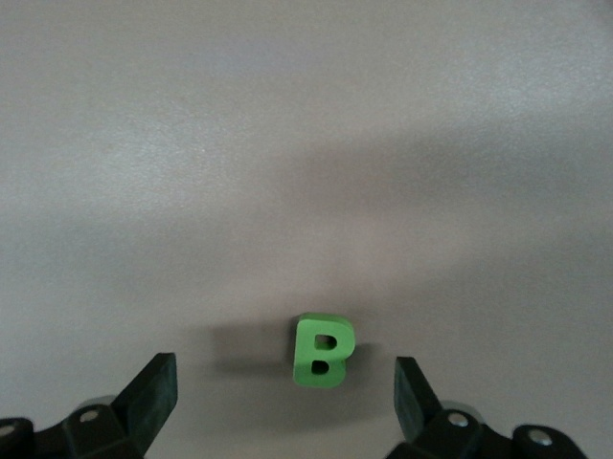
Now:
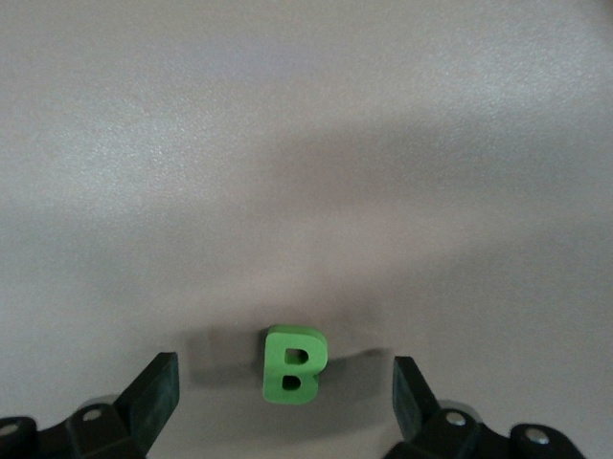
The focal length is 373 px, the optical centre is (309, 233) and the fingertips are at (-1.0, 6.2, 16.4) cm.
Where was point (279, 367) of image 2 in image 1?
[309, 352]
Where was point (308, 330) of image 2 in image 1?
[337, 318]
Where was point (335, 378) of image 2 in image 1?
[359, 365]
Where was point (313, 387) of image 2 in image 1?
[341, 372]
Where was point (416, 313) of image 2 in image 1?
[433, 310]
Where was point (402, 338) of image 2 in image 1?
[420, 333]
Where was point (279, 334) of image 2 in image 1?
[309, 320]
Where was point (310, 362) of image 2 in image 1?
[338, 348]
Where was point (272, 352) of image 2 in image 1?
[303, 338]
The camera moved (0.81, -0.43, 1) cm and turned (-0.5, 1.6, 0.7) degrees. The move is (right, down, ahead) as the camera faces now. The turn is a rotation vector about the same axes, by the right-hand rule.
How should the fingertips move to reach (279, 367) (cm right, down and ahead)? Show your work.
Match in image 1: (309, 352)
Lens distortion: small
Corrected for the turn = (309, 352) rotated by (0.5, -1.6, -0.7) degrees = (300, 349)
Parallax in x = 300 - 279 = 21 px
Pixels from centre = 300 - 309 = -9 px
Depth = (focal length * move right - pixels from centre * move ahead) / parallax = (373 * 0.81 - (-9) * 1) / 21 = (302.13 - (-9)) / 21 = 311.13 / 21 = 14.8 cm
Right of the camera = (x - centre x) * depth / focal length = (279 - 309) * 14.8 / 373 = -1.2 cm
Down from the camera = (y - centre y) * depth / focal length = (367 - 233) * 14.8 / 373 = 5.3 cm
Offset = (right, down, depth) - fingertips = (-1.2, 5.3, 14.8) - (-1.0, 6.2, 16.4) = (-0.2, -0.9, -1.6) cm
Between the fingers? maybe
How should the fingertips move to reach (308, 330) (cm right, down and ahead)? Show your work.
Match in image 1: (337, 318)
Lens distortion: small
Corrected for the turn = (337, 318) rotated by (0.5, -1.6, -0.7) degrees = (328, 314)
Parallax in x = 328 - 308 = 20 px
Pixels from centre = 328 - 309 = 19 px
Depth = (focal length * move right - pixels from centre * move ahead) / parallax = (373 * 0.81 - 19 * 1) / 20 = (302.13 - 19) / 20 = 283.13 / 20 = 14.2 cm
Right of the camera = (x - centre x) * depth / focal length = (308 - 309) * 14.2 / 373 = 0.0 cm
Down from the camera = (y - centre y) * depth / focal length = (330 - 233) * 14.2 / 373 = 3.7 cm
Offset = (right, down, depth) - fingertips = (0.0, 3.7, 14.2) - (-1.0, 6.2, 16.4) = (1.0, -2.5, -2.2) cm
Between the fingers? no
